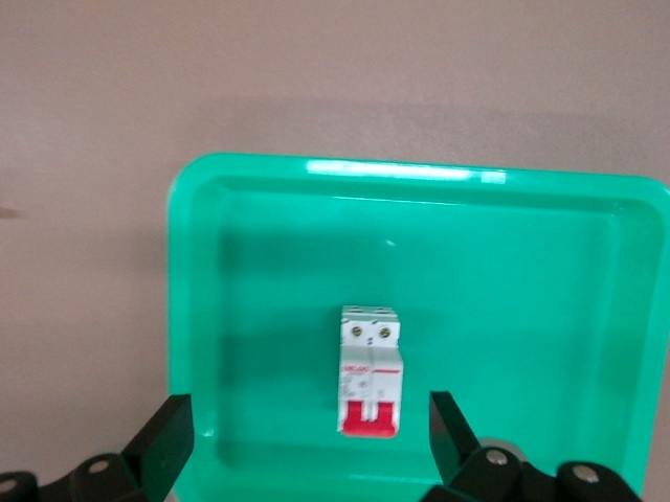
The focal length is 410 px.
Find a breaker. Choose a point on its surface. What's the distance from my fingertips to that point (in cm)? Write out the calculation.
Where the fingertips would meet: at (310, 400), depth ≈ 16.4 cm
Breaker: at (371, 368), depth ≈ 23.5 cm
Forward = object depth - fingertip depth = 23.5 - 16.4 = 7.1 cm
Right of the fingertips ≈ 3.0 cm
Down from the fingertips ≈ 0.8 cm
Total distance = √(forward² + right² + down²) = √(7.1² + 3.0² + 0.8²) = 7.7 cm
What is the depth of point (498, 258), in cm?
28.4
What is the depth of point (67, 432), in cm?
31.5
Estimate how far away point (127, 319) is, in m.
0.300
